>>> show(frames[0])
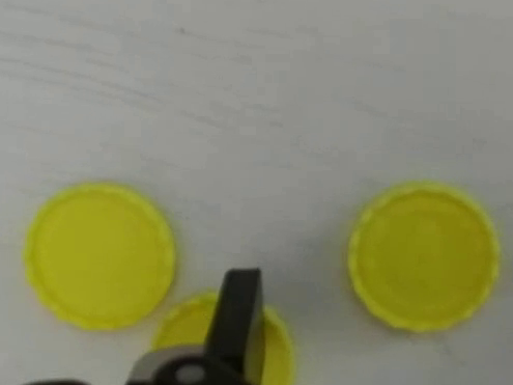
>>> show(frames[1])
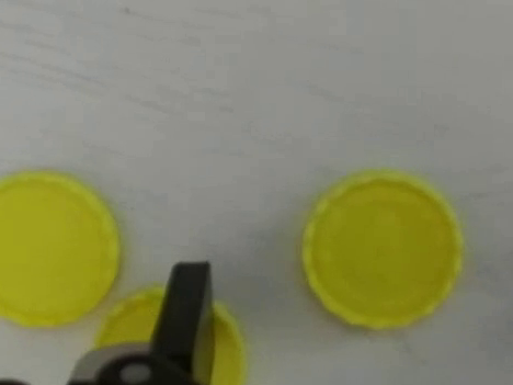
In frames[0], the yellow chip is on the right.
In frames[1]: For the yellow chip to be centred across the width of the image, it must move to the left.
